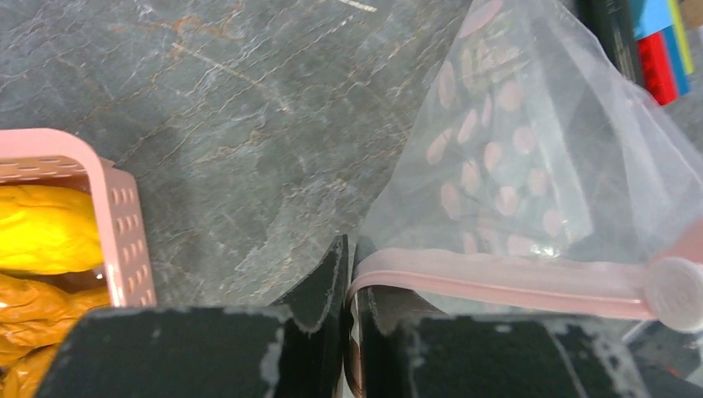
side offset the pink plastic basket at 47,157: Left by 123 millimetres
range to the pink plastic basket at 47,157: 144 millimetres
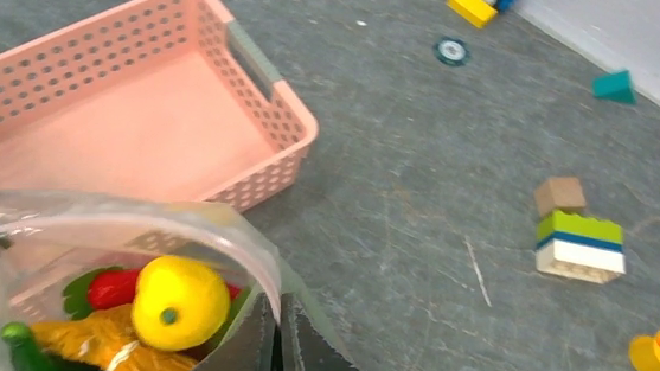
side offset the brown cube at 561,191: Right by 262 millimetres
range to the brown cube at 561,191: 481 millimetres
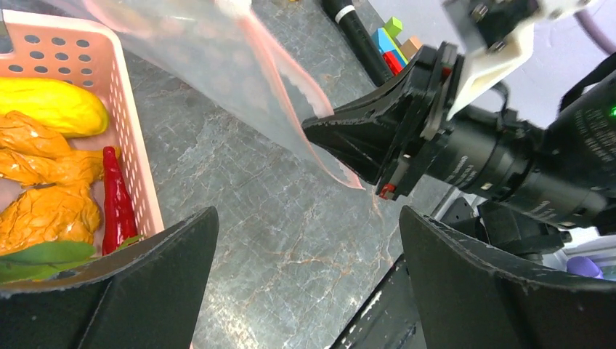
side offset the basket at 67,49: Left by 186 millimetres
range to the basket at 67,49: 239 millimetres
